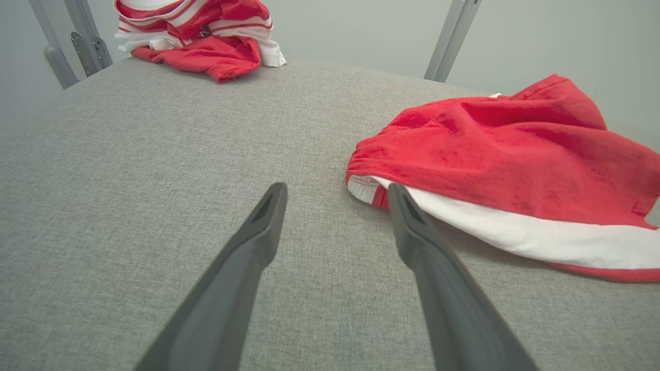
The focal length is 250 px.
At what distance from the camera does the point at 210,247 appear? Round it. The depth is 15 centimetres.
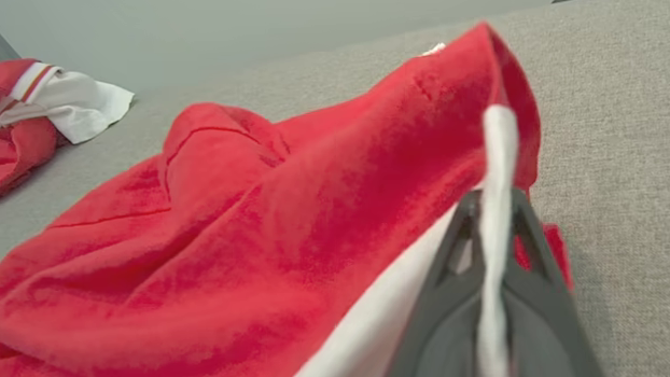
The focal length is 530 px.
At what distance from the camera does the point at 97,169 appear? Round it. The depth is 43 centimetres.
